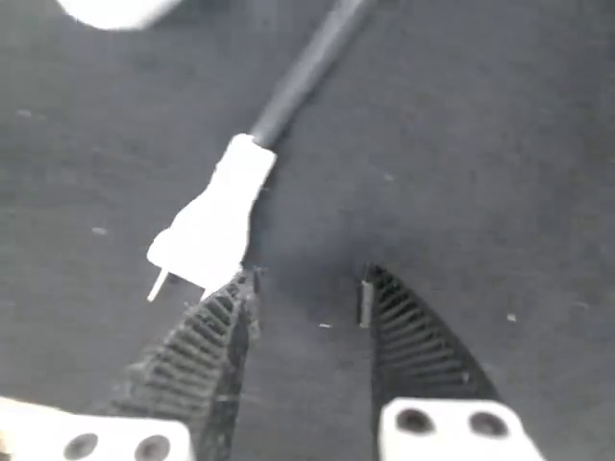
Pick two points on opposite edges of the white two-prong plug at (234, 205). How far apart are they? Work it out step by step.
True span ~ 4.5 cm
Opposite edges: (179, 277), (274, 155)
Apparent span = sqrt((274 - 179)**2 + (277 - 155)**2) = 155 px
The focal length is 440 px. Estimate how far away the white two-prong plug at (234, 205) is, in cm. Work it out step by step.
Distance = focal length * true span / apparent span = 440 * 4.5 / 155 = 12.8 cm
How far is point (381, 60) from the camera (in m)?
0.106
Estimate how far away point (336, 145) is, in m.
0.114
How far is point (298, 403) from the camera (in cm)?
15.0
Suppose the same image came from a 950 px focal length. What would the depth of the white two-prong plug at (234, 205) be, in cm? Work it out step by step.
Distance = focal length * true span / apparent span = 950 * 4.5 / 155 = 27.6 cm
